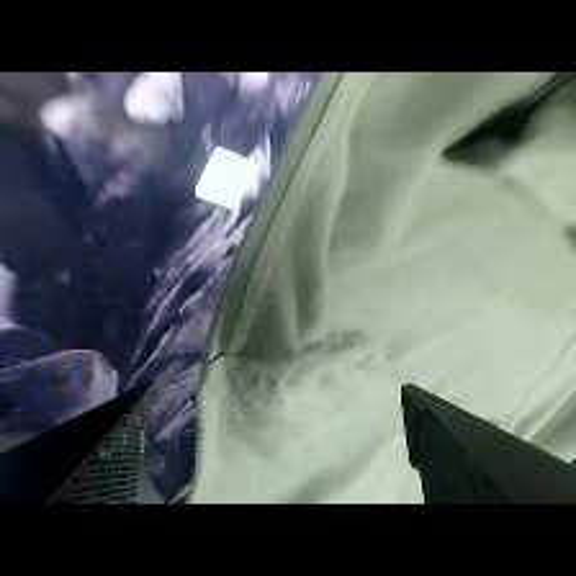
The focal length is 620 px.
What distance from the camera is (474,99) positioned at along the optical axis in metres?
0.227

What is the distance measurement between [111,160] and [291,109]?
57 millimetres

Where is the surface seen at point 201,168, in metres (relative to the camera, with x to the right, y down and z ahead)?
(-0.019, -0.036, 0.171)

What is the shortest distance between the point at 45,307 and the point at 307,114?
0.305 ft

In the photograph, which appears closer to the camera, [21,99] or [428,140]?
[21,99]

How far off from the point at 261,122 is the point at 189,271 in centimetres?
4.9

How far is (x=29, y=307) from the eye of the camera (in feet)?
0.525

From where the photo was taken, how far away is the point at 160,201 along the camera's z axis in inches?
6.62

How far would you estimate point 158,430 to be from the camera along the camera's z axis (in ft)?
0.712

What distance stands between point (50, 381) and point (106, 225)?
0.164ft

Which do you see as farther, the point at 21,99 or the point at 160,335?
the point at 160,335

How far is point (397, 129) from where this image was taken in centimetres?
21.2

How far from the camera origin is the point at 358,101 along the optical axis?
19.4cm

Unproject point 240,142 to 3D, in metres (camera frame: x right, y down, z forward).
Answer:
(-0.008, -0.044, 0.174)

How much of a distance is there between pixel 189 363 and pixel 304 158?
0.078 metres

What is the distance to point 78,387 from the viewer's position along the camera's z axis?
0.184 metres

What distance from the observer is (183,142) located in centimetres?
16.3

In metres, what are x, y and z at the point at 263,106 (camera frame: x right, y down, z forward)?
(-0.002, -0.054, 0.173)

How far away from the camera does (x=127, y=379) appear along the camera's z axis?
7.68 inches

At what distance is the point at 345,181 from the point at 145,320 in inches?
3.26

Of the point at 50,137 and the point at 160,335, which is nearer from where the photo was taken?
the point at 50,137
